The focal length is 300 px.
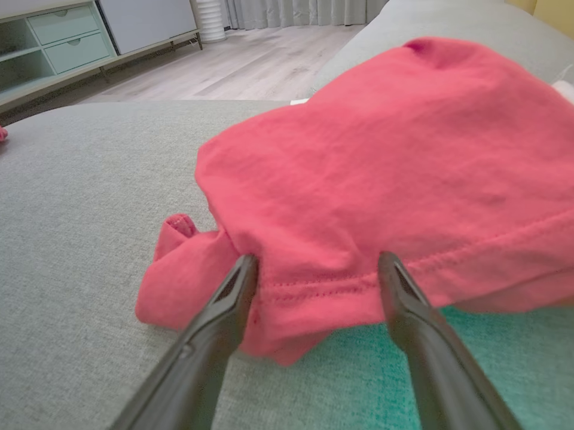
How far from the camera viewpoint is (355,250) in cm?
10.3

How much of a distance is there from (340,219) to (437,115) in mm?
54

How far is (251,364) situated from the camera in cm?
11.4

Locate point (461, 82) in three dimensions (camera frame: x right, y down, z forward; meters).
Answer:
(0.069, -0.052, 0.114)

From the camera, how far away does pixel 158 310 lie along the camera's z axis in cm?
11.9

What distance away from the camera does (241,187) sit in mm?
119

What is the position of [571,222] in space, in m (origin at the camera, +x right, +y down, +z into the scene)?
(0.092, 0.002, 0.086)

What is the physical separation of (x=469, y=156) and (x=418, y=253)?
1.62 inches

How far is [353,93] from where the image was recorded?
5.05 inches

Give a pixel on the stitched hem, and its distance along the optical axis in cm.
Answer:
(317,285), 9.9 cm

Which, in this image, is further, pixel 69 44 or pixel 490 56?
pixel 69 44

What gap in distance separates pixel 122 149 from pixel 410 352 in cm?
29.4

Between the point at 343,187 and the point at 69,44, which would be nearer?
the point at 343,187

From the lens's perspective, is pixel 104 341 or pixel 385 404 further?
pixel 104 341

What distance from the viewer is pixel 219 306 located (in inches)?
3.29

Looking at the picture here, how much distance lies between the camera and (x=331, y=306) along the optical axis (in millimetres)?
96

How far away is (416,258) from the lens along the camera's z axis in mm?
99

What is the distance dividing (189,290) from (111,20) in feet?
8.168
